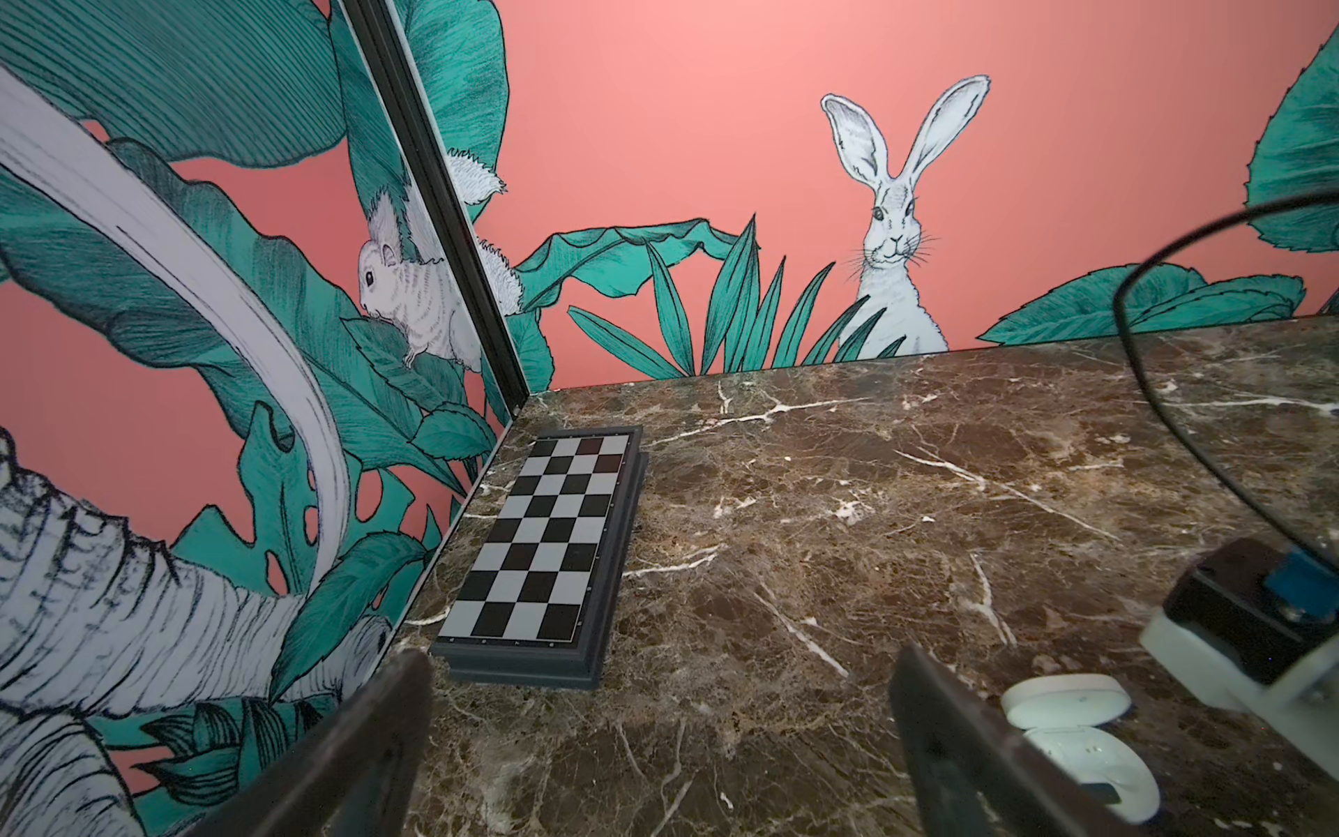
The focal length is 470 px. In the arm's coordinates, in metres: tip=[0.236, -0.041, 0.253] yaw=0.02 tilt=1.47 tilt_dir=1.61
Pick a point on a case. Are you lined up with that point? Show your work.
Case: pixel (1065, 717)
Spot straight below the gripper: below the image
Error right in the image ~ 0.199 m
Error up in the image ~ 0.078 m
Image right, in the arm's axes = (cos(yaw), sin(yaw)) = (cos(0.02), sin(0.02)) = (1.000, 0.020)
Image up, in the arm's axes = (-sin(yaw), cos(yaw)) = (-0.020, 1.000)
Move = error right * image right + error up * image up = 0.199 * (1.000, 0.020) + 0.078 * (-0.020, 1.000) = (0.197, 0.082) m
New position = tip + move = (0.236, -0.041) + (0.197, 0.082) = (0.433, 0.041) m
Length of the move = sqrt(0.197**2 + 0.082**2) = 0.213 m
Lined up (within 0.02 m)? 0.213 >= 0.02, so no
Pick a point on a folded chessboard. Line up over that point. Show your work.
Folded chessboard: pixel (550, 536)
Spot straight below the gripper: below the image
Error right in the image ~ -0.124 m
Error up in the image ~ 0.244 m
Image right, in the arm's axes = (cos(yaw), sin(yaw)) = (cos(0.02), sin(0.02)) = (1.000, 0.020)
Image up, in the arm's axes = (-sin(yaw), cos(yaw)) = (-0.020, 1.000)
Move = error right * image right + error up * image up = -0.124 * (1.000, 0.020) + 0.244 * (-0.020, 1.000) = (-0.129, 0.242) m
New position = tip + move = (0.236, -0.041) + (-0.129, 0.242) = (0.107, 0.201) m
Length of the move = sqrt((-0.129)**2 + 0.242**2) = 0.274 m
Lined up to begin with (within 0.02 m)? 0.274 >= 0.02, so no
